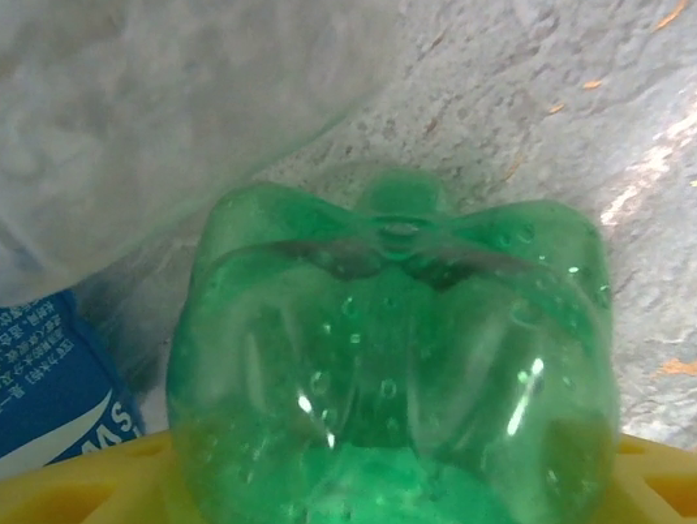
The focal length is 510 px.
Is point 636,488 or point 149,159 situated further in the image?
point 149,159

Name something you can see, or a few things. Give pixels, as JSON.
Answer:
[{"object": "clear blue-labelled bottle", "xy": [26, 377]}]

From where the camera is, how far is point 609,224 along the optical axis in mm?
93

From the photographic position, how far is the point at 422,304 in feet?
0.22

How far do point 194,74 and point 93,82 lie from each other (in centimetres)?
2.0

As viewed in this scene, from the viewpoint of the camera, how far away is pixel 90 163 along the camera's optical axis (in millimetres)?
105

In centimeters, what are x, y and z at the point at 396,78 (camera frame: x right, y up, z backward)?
(0.9, 3.2, -8.9)

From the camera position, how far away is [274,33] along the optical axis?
0.09m

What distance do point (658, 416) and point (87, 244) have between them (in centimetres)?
12.7

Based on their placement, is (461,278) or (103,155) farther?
(103,155)

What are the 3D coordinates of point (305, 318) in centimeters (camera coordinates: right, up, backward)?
(-0.5, -0.7, -6.6)

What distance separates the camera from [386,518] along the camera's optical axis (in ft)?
0.20

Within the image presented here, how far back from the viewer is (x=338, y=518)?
61mm

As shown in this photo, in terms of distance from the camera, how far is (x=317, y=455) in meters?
0.06

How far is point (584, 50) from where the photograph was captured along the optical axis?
83 millimetres

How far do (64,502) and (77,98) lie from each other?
72mm

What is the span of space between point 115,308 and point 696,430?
0.427 feet
